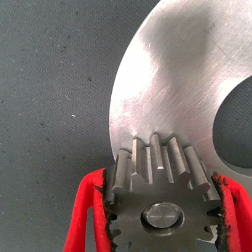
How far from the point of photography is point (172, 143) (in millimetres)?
94

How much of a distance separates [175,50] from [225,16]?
0.83 inches

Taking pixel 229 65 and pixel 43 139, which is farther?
pixel 43 139

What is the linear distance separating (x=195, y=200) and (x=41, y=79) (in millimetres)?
77

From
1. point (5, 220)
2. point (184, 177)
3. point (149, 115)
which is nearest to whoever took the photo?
point (184, 177)

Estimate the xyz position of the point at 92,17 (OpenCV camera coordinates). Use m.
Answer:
(-0.013, -0.042, 0.092)

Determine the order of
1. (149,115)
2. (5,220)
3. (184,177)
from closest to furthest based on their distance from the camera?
(184,177), (149,115), (5,220)

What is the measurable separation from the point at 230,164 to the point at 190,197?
1.80 inches

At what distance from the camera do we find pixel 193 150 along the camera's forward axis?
0.10 m

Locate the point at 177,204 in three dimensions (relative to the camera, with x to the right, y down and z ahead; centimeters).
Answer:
(1.7, 2.7, 8.1)

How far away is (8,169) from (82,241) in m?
0.07

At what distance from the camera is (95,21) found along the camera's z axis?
0.09m

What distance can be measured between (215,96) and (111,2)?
55 mm

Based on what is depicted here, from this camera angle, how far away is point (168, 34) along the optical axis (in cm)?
8.8

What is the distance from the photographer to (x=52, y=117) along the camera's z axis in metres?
0.11

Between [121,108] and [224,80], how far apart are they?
1.70 inches

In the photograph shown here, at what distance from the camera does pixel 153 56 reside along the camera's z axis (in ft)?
0.30

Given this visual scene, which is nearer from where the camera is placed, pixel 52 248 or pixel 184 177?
pixel 184 177

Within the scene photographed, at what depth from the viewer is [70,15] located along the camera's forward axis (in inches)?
3.62

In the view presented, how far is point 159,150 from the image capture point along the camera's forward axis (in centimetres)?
8.8

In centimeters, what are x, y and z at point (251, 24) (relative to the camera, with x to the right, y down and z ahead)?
(4.6, -3.7, 8.5)

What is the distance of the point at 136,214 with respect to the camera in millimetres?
83
